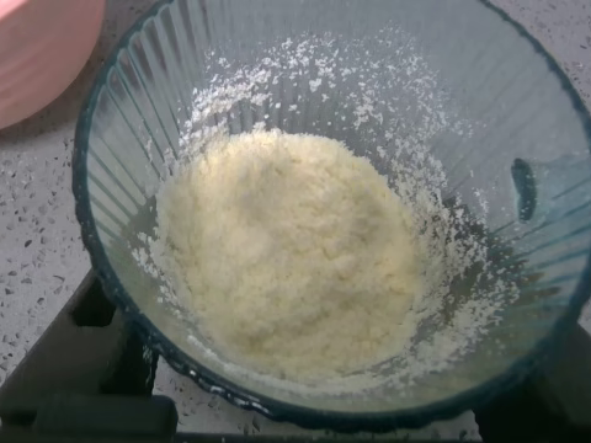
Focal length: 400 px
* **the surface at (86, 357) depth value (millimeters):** 71
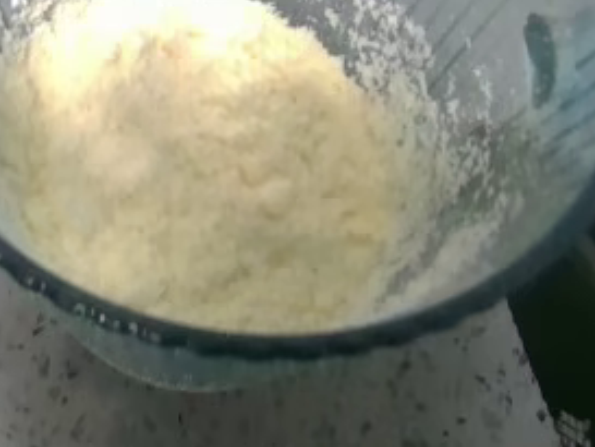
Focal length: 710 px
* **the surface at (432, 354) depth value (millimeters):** 181
